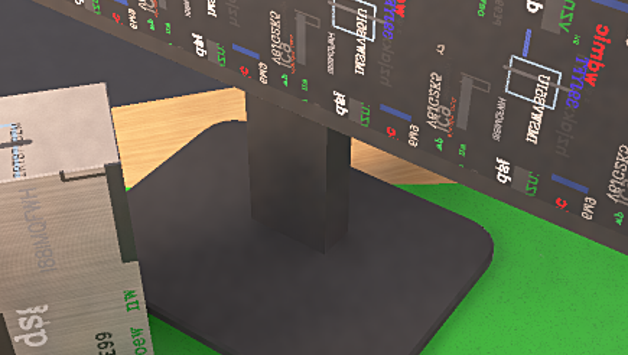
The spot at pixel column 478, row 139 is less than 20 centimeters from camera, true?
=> nope
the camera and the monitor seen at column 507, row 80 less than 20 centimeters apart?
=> nope
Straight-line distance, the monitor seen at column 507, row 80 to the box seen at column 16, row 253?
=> 22.7 centimeters
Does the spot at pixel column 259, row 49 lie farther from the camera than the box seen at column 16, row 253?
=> yep
